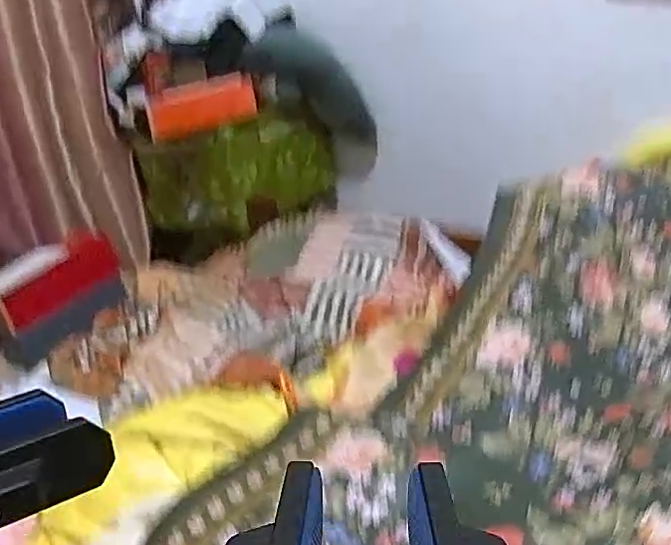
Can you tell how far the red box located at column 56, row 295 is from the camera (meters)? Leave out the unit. 1.11
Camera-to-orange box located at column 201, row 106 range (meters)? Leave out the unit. 1.48
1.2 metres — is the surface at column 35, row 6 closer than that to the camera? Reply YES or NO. NO
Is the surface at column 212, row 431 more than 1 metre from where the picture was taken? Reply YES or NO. NO
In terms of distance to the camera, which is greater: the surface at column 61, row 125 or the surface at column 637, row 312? surface at column 61, row 125
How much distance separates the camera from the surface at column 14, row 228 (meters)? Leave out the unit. 1.62
